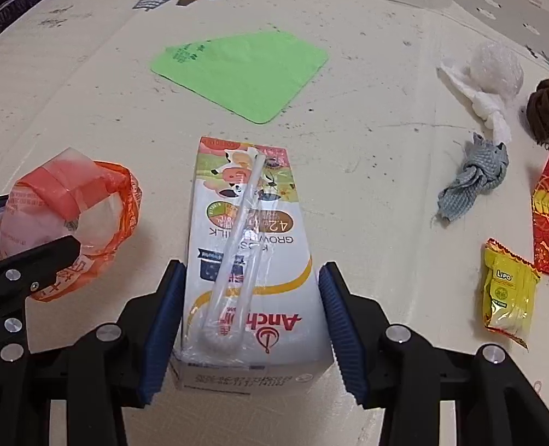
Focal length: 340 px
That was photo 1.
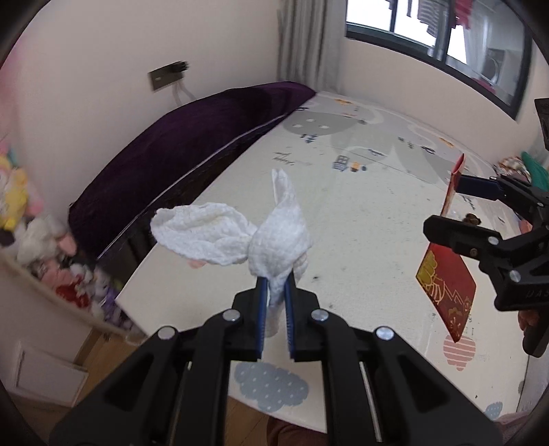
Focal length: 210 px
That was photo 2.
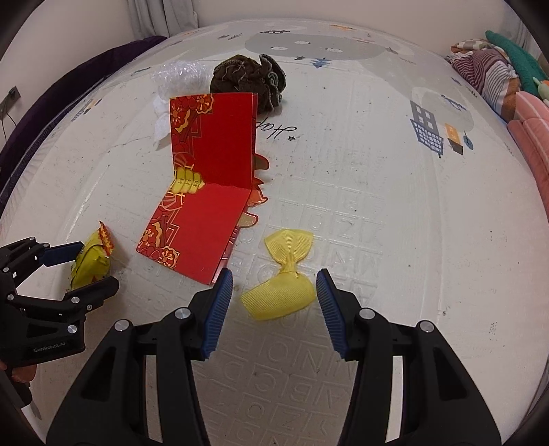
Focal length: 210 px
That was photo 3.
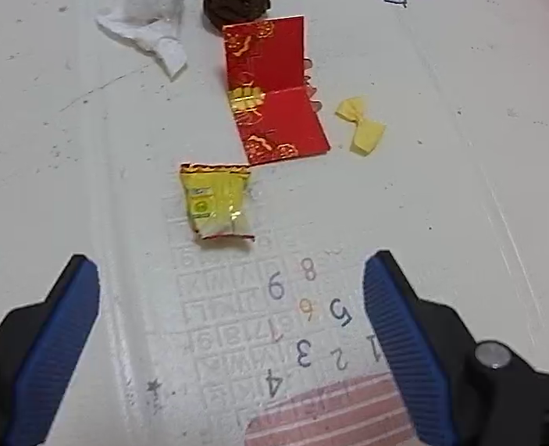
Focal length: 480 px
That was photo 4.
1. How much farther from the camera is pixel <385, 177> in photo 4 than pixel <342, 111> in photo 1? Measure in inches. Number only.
7.0
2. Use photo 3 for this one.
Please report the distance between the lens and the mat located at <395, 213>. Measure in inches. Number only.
6.4
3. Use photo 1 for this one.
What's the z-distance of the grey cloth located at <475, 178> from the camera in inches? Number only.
10.3
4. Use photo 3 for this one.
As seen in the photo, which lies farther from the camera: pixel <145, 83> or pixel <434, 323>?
pixel <145, 83>
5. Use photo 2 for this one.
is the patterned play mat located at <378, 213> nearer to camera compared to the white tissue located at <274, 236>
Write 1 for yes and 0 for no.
0
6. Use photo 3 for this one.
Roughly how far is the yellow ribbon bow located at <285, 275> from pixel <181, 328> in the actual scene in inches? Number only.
3.4
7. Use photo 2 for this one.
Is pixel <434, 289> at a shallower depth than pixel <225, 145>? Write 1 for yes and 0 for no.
1
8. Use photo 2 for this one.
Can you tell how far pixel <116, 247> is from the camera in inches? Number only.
19.9
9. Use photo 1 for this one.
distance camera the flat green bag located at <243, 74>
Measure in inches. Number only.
13.3
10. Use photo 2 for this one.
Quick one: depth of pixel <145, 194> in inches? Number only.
21.9
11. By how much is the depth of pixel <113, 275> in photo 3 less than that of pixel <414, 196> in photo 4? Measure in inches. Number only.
13.3
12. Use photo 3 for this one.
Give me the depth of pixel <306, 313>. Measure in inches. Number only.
5.3
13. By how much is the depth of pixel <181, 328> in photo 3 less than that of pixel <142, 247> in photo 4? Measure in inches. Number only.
13.9
